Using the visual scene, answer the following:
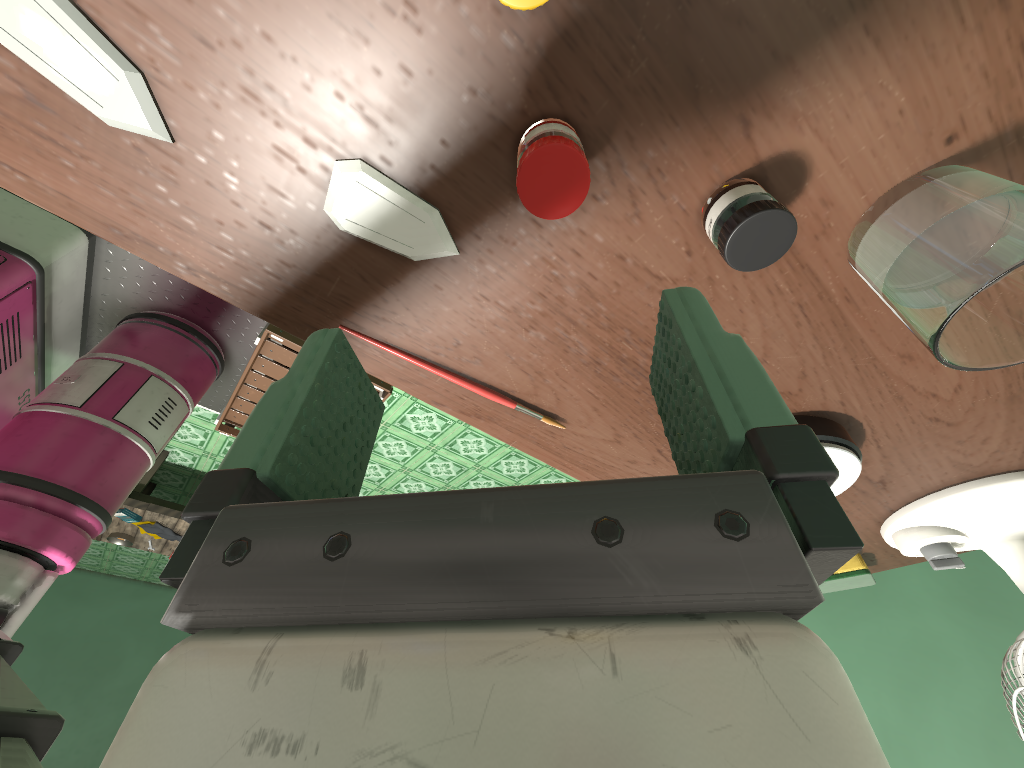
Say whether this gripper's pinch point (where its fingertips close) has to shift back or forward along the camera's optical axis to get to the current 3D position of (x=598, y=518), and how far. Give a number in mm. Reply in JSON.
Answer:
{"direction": "back", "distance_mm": 69}

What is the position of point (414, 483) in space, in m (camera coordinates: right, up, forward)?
(-0.491, -0.501, 2.021)

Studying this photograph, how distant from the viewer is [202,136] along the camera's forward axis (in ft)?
0.738

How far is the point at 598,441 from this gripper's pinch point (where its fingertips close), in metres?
0.317

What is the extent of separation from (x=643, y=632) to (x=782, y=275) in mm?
307

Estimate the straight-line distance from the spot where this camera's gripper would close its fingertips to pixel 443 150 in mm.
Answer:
161

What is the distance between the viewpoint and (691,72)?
201mm

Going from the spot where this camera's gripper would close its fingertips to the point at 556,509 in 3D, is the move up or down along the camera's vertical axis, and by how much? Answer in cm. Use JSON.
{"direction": "down", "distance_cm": 2.9}

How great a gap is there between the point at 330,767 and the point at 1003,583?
1698 mm

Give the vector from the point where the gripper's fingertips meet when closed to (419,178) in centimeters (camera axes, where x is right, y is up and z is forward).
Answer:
(-5.2, 11.3, 10.8)

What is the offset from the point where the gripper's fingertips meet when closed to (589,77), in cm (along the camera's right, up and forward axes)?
(4.2, 14.6, 7.2)

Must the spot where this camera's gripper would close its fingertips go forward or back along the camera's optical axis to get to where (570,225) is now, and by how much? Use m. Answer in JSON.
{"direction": "forward", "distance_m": 0.127}

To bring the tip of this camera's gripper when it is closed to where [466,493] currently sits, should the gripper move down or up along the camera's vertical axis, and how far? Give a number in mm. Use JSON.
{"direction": "down", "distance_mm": 28}

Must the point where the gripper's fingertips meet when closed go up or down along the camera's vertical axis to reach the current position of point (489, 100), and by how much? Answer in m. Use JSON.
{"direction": "up", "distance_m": 0.139}

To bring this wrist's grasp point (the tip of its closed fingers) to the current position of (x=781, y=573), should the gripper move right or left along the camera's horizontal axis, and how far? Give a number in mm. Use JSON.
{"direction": "right", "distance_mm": 38}

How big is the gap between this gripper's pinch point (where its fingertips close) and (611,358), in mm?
226

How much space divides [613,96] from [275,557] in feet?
0.805

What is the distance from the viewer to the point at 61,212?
0.258 m

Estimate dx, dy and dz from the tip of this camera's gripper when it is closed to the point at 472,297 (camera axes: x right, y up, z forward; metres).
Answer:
(-0.027, 0.055, 0.167)

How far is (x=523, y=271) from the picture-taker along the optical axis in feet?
0.926
